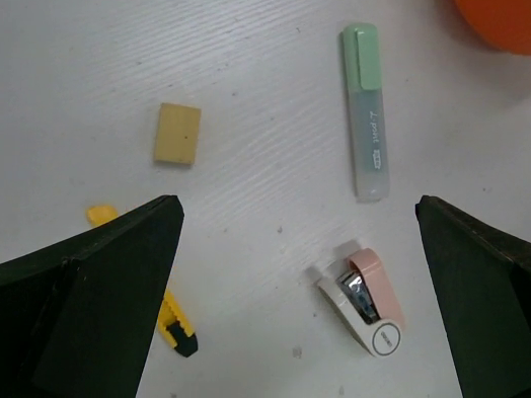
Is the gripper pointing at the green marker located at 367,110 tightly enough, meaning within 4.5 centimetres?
Nope
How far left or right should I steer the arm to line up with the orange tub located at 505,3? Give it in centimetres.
13 centimetres right
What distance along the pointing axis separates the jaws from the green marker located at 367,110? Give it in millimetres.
109 millimetres
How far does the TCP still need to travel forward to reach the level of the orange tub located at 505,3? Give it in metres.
0.15 metres
